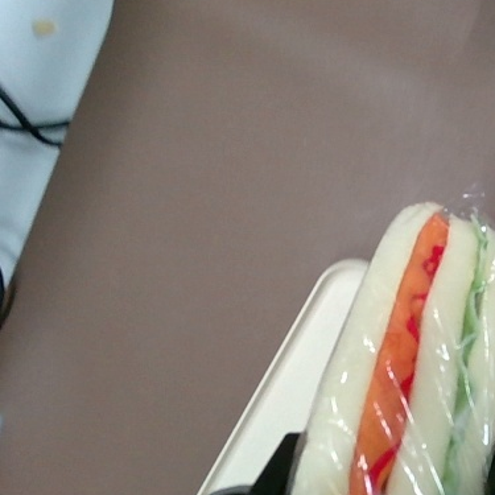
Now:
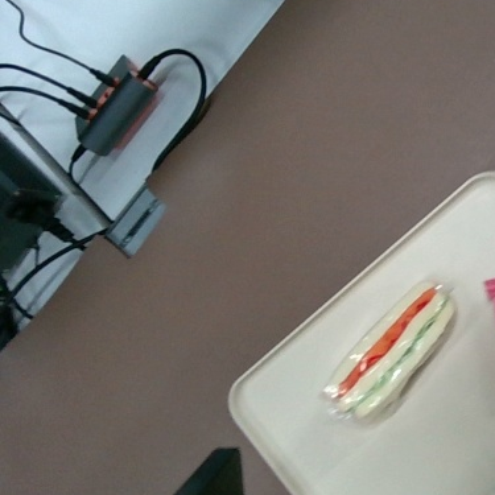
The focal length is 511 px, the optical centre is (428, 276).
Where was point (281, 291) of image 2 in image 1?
[166, 461]
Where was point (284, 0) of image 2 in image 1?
[59, 150]
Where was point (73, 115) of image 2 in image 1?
out of view
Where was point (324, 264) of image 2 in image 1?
[201, 417]
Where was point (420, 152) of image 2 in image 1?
[261, 264]
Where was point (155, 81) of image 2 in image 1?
out of view
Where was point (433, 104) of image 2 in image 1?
[257, 210]
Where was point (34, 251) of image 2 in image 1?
out of view
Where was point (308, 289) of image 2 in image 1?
[194, 450]
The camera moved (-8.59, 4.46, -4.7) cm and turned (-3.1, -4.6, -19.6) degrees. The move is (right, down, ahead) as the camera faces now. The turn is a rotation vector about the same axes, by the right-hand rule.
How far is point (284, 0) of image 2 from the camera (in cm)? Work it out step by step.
Match in image 1: (59, 150)
Lens distortion: too large to triangulate
Depth ≈ 51.0 cm
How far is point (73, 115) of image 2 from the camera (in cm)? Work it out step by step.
Match in image 1: out of view, so can't triangulate
Depth ≈ 55.7 cm
